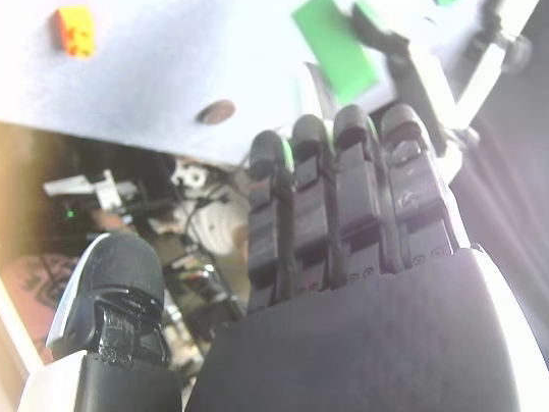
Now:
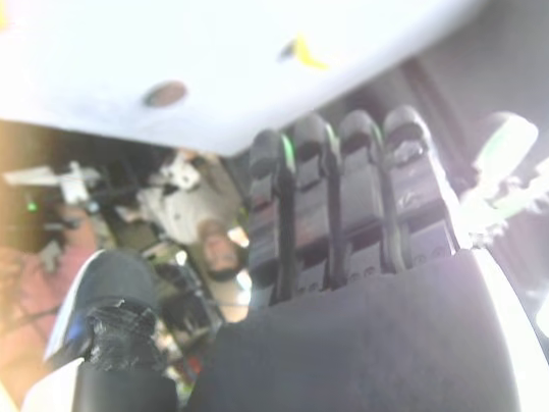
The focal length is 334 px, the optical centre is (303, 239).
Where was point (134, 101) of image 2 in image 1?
[188, 119]
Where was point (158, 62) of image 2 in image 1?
[214, 84]
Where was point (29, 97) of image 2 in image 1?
[101, 116]
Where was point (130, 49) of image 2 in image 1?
[192, 72]
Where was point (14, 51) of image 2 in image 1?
[96, 75]
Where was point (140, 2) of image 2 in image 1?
[206, 30]
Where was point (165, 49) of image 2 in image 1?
[221, 72]
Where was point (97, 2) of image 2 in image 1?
[170, 31]
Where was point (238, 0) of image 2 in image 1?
[290, 26]
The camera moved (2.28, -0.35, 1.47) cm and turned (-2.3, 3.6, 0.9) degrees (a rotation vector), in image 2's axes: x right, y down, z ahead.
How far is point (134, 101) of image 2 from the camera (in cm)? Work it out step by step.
In image 1: (188, 119)
Lens distortion: small
Corrected for the turn = (188, 119) rotated by (2.3, -3.6, -0.9) degrees = (160, 103)
Shift in x = 160 − 134 = 26 px
Pixels from centre = 160 − 303 = -143 px
Depth = (focal length × move right − pixels from centre × move ahead) ÷ shift = (334 × 2.28 − (-143) × 1.47) ÷ 26 = (761.52 − (-210.21)) ÷ 26 = 971.73 ÷ 26 = 37.4 cm
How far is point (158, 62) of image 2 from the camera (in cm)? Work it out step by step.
In image 1: (214, 84)
Lens distortion: small
Corrected for the turn = (214, 84) rotated by (2.3, -3.6, -0.9) degrees = (186, 66)
Shift in x = 186 − 158 = 28 px
Pixels from centre = 186 − 303 = -117 px
Depth = (focal length × move right − pixels from centre × move ahead) ÷ shift = (334 × 2.28 − (-117) × 1.47) ÷ 28 = (761.52 − (-171.99)) ÷ 28 = 933.51 ÷ 28 = 33.3 cm
